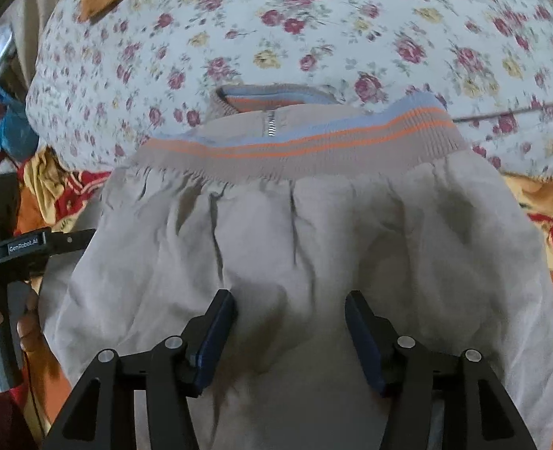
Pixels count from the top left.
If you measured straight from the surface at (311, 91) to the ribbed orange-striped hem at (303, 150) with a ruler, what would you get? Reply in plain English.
~63mm
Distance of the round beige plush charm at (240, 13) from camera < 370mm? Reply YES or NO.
I'd need a view that shows the round beige plush charm, and this one doesn't.
